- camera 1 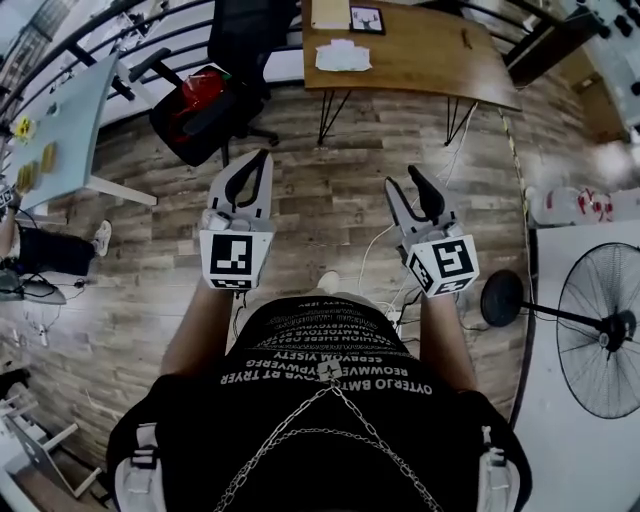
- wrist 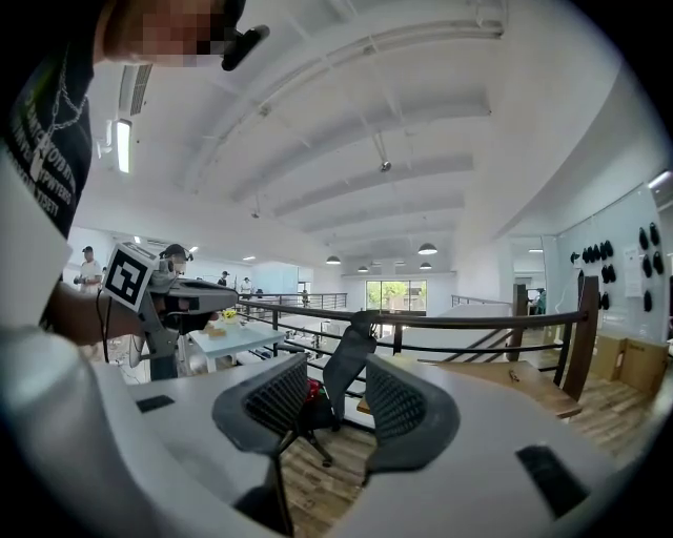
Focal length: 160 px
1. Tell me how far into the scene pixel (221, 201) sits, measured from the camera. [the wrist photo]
It's about 344 centimetres away.
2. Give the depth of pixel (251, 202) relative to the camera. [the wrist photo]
That's 400 centimetres.
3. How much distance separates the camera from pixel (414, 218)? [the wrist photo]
465 centimetres.
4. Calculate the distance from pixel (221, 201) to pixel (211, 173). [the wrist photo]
That's roughly 107 centimetres.
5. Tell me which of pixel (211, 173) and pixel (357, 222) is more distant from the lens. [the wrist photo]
The more distant is pixel (357, 222).
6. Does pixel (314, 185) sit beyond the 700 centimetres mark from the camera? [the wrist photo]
no
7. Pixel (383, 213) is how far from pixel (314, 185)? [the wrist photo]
Estimated: 221 centimetres.
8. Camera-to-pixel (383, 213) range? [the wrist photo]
Estimated at 457 centimetres.
